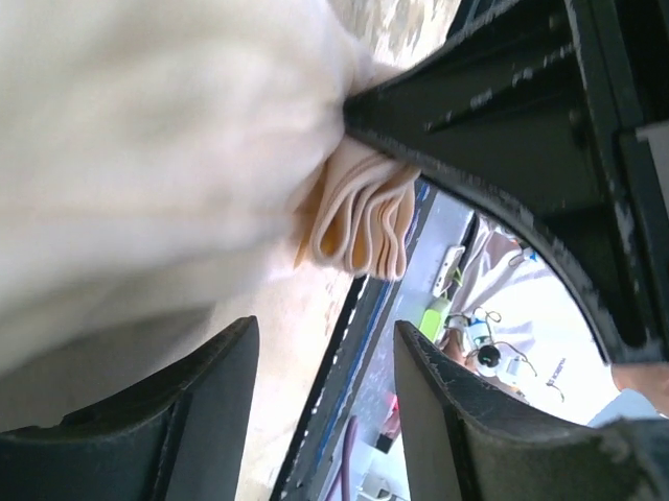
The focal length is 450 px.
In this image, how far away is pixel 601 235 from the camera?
0.10m

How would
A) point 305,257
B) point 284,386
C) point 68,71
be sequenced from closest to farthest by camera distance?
1. point 68,71
2. point 305,257
3. point 284,386

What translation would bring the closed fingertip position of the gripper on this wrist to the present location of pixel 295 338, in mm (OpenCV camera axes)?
(-17, 21, 89)

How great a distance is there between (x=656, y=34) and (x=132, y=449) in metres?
0.13

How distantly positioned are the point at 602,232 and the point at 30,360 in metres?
0.13

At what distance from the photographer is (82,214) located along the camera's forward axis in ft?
0.30

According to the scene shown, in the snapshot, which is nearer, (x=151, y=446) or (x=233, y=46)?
(x=151, y=446)

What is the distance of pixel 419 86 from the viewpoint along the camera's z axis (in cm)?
14.3

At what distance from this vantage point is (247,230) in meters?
0.15

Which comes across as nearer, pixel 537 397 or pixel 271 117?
pixel 271 117

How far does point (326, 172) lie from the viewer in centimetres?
16.3

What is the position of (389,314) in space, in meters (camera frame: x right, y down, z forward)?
(0.052, 0.061, 0.427)

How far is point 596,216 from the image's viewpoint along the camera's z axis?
10.4 cm

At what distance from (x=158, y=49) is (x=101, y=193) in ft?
0.10

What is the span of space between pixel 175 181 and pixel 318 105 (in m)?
0.06

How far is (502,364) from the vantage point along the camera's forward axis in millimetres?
1113

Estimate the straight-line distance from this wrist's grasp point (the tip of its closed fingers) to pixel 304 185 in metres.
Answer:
0.05

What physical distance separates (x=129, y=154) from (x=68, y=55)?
2.3 centimetres

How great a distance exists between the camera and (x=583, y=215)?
0.346 feet

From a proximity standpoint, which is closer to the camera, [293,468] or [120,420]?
[120,420]

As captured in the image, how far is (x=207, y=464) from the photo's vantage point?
0.09m

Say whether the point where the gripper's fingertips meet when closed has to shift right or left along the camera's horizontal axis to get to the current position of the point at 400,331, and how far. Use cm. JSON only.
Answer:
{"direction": "right", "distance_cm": 2.2}

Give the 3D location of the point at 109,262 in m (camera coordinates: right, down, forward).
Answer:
(-0.050, 0.003, 0.101)

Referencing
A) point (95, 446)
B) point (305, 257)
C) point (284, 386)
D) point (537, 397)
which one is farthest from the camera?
point (537, 397)

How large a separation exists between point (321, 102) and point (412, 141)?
3.3 centimetres

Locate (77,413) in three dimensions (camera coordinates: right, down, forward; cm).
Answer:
(-4.3, 2.7, 7.6)

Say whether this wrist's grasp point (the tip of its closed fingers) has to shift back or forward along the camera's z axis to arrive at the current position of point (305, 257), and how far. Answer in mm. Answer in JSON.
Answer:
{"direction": "forward", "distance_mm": 48}
